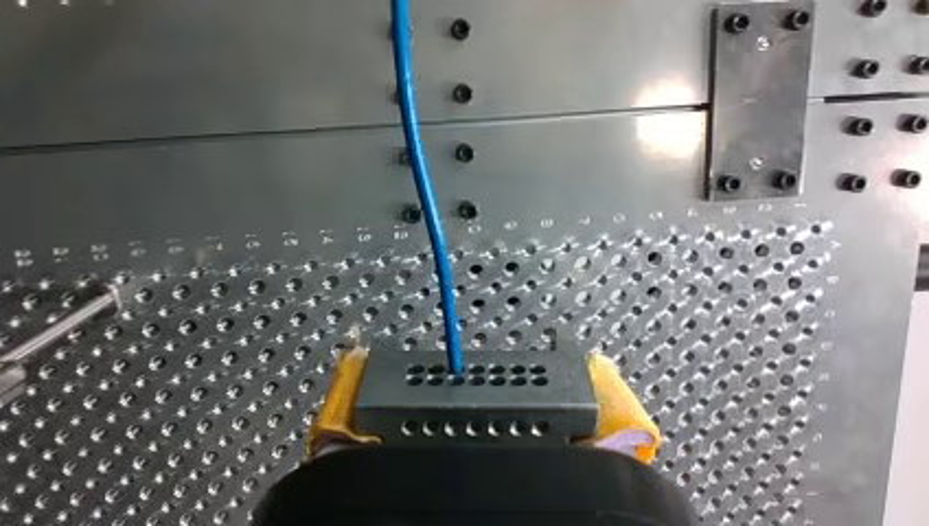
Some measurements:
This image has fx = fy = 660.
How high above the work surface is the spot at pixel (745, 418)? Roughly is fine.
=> It's 0mm up.
